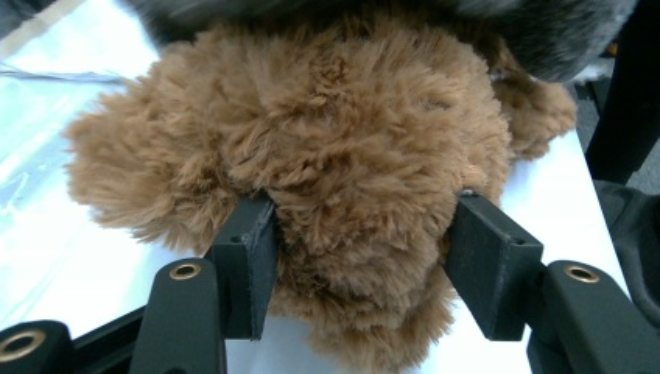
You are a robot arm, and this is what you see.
The camera is separated from the plush toy at (312, 156) by 8.3 cm.
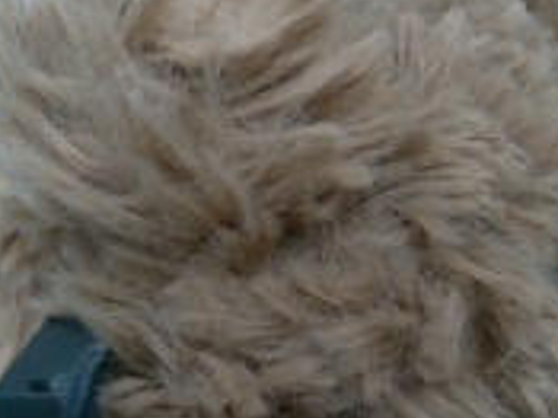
The camera is separated from the plush at (294, 285) by 6.8 cm.
